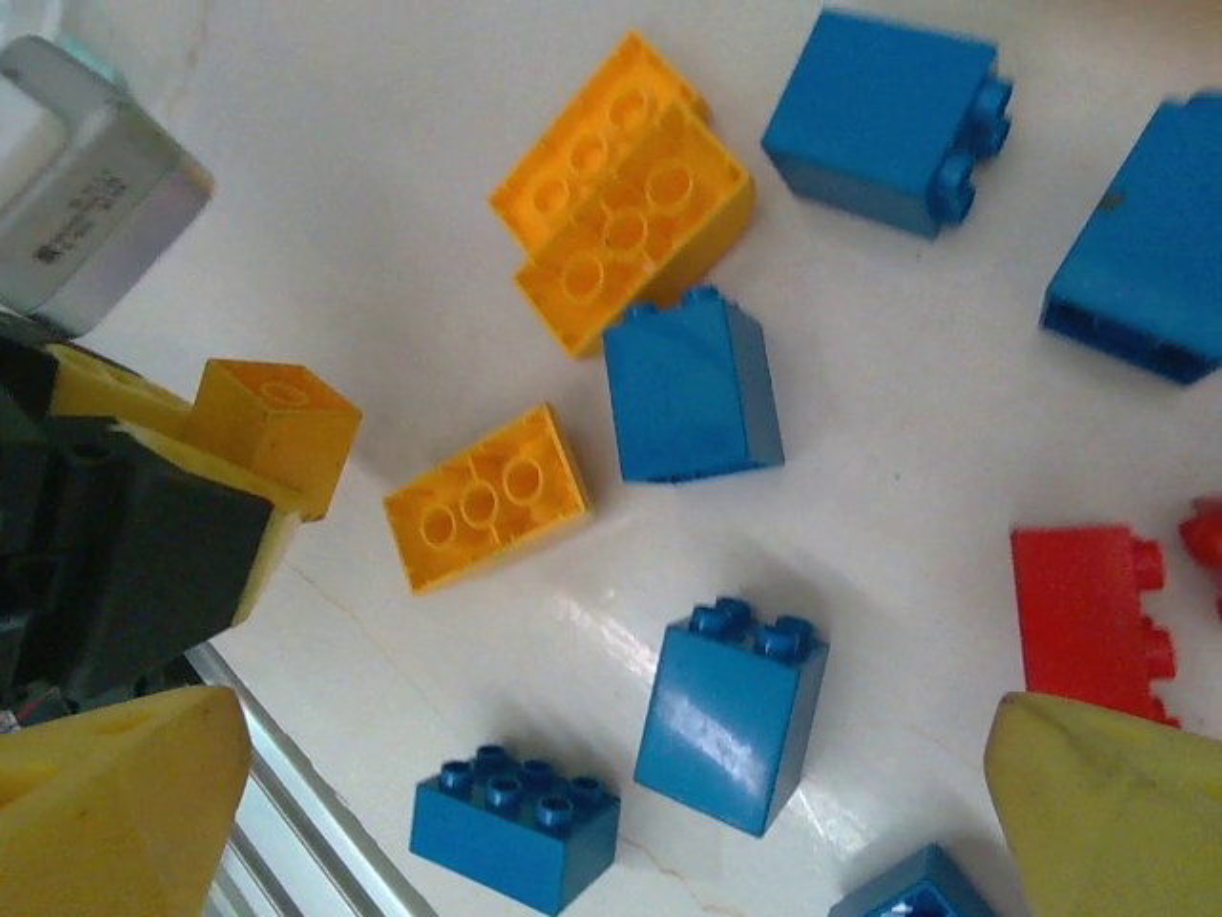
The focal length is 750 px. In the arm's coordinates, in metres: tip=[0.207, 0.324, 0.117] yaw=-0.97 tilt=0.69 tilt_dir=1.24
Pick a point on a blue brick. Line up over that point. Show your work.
Blue brick: pixel (732, 717)
Going straight down, the gripper lands at: (778, 635)
Offset right in the picture: about -0.009 m
Offset up in the picture: about -0.018 m
Picture right, in the arm's axes = (cos(yaw), sin(yaw)) = (cos(-0.97), sin(-0.97)) = (0.565, -0.825)
Picture up, in the arm's axes = (-sin(yaw), cos(yaw)) = (0.825, 0.565)
Move = offset right * picture right + offset up * picture up = -0.009 * (0.565, -0.825) + (-0.018) * (0.825, 0.565) = (-0.020, -0.003) m
Target = tip + move = (0.207, 0.324) + (-0.020, -0.003) = (0.187, 0.321) m
Distance to move = sqrt((-0.020)^2 + (-0.003)^2) = 0.02022 m
Lined up already (within 0.02 m)? 0.02022 >= 0.02, so no
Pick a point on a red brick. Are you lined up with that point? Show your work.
Red brick: pixel (1089, 602)
Going straight down, the gripper lands at: (778, 635)
Offset right in the picture: about 0.058 m
Offset up in the picture: about 0.010 m
Picture right, in the arm's axes = (cos(yaw), sin(yaw)) = (cos(-0.97), sin(-0.97)) = (0.565, -0.825)
Picture up, in the arm's axes = (-sin(yaw), cos(yaw)) = (0.825, 0.565)
Move = offset right * picture right + offset up * picture up = 0.058 * (0.565, -0.825) + 0.010 * (0.825, 0.565) = (0.041, -0.042) m
Target = tip + move = (0.207, 0.324) + (0.041, -0.042) = (0.248, 0.282) m
Distance to move = sqrt(0.041^2 + (-0.042)^2) = 0.059 m
Lined up (within 0.02 m)? 0.059 >= 0.02, so no
